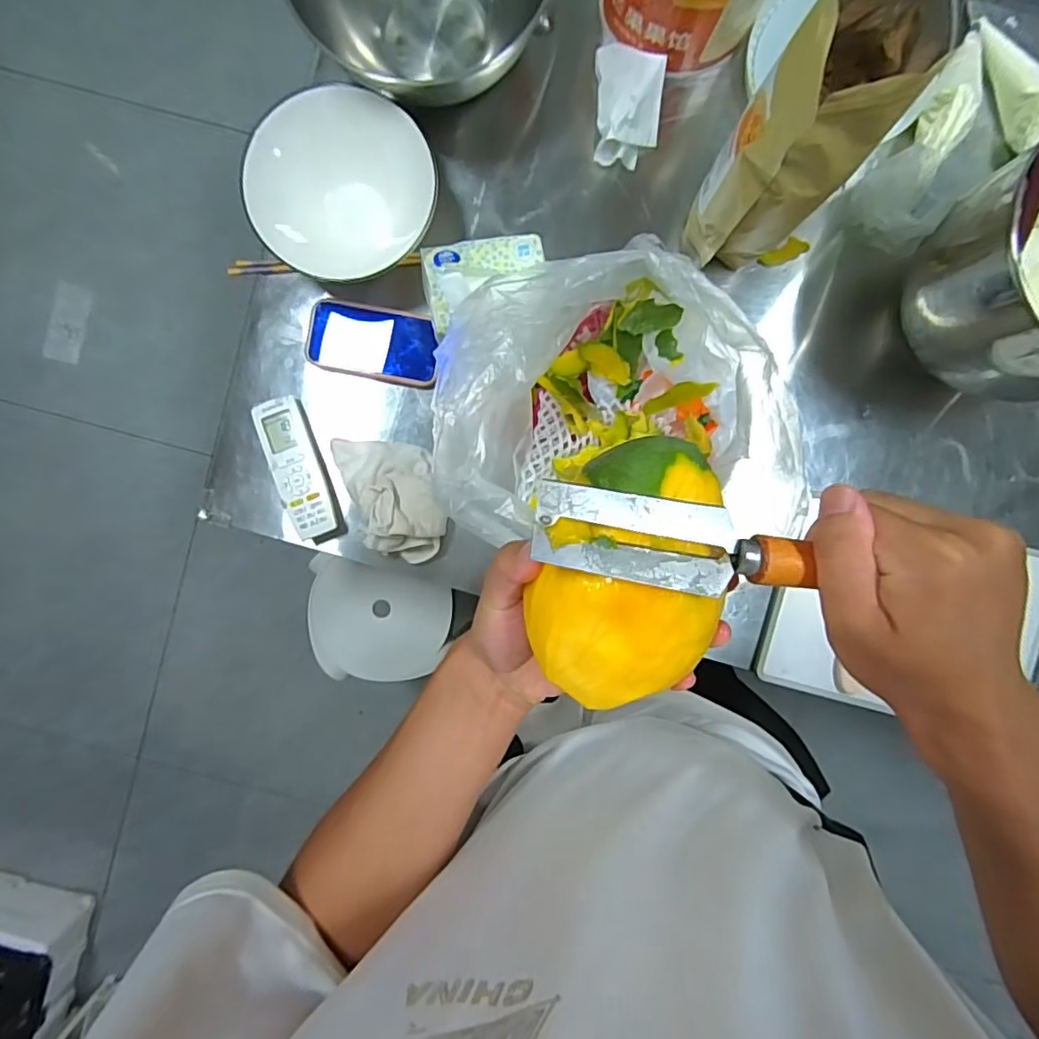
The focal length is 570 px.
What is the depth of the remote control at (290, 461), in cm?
64.2
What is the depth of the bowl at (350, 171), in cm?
60.1
